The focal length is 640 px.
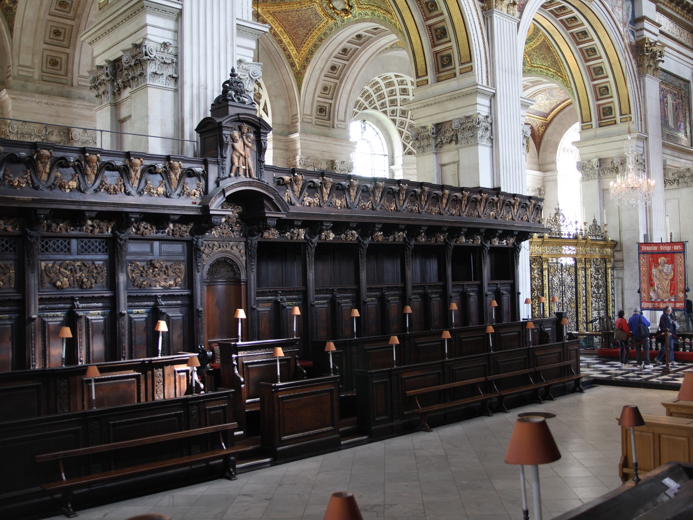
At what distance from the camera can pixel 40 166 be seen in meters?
8.56

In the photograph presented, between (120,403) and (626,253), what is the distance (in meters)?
19.5

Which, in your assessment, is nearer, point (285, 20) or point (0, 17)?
point (0, 17)

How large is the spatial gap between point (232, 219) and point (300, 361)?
9.08ft

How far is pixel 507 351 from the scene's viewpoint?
1162 cm

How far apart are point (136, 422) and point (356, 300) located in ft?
22.4

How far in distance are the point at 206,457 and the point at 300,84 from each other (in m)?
18.0

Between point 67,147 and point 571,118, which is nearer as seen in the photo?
point 67,147

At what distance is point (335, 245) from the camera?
1326 cm

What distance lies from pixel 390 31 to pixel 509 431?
56.5ft

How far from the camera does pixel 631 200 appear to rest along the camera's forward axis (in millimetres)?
21076

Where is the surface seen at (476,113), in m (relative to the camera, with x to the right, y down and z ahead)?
(3.42, -3.85, 16.82)

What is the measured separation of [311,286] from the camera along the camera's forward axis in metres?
12.3

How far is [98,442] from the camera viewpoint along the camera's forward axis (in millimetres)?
6774

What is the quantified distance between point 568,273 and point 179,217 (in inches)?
562

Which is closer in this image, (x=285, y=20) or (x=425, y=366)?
(x=425, y=366)

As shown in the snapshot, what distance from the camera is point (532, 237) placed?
60.2 ft

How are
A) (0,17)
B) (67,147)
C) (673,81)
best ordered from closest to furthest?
1. (67,147)
2. (0,17)
3. (673,81)

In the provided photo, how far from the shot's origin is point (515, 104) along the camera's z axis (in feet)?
58.1

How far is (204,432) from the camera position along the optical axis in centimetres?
736

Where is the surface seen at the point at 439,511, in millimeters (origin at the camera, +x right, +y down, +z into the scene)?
(903, 2434, 6209)

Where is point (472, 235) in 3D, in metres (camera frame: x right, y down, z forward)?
(3.05, -0.60, 15.46)

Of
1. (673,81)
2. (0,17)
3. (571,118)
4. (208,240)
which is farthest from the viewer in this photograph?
(571,118)
